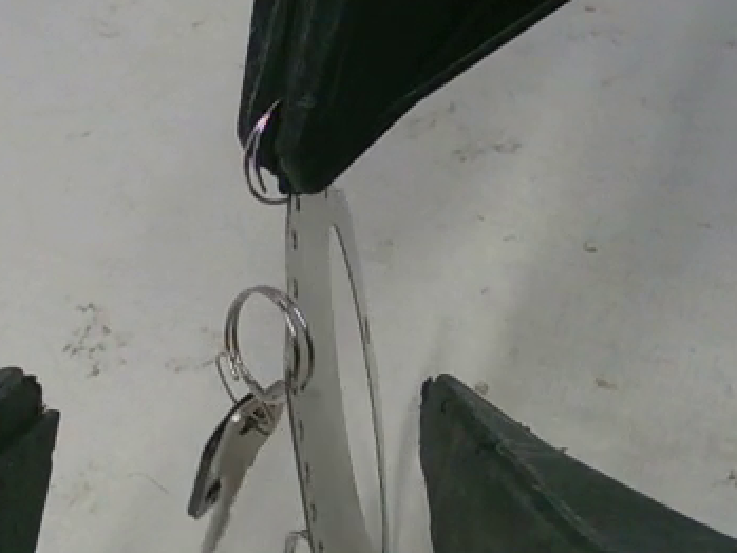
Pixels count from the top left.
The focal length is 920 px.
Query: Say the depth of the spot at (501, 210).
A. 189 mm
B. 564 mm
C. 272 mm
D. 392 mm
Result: D. 392 mm
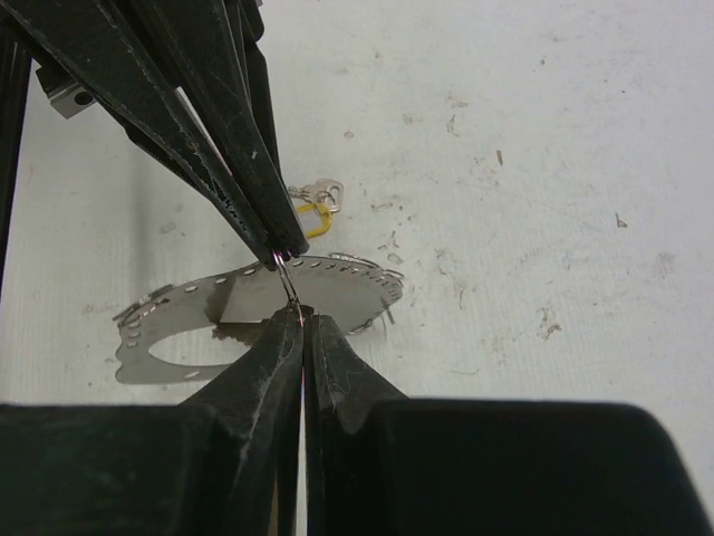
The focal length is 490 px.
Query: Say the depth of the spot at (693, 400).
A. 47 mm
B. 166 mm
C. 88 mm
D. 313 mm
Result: D. 313 mm
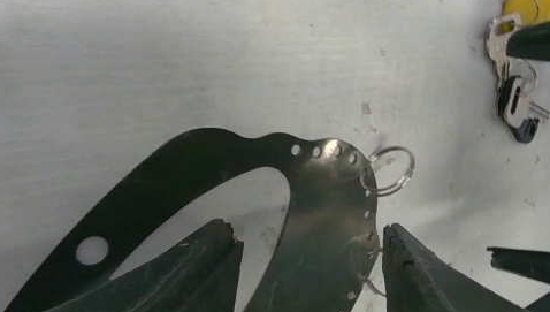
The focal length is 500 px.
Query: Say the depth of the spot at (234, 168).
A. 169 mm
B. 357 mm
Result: A. 169 mm
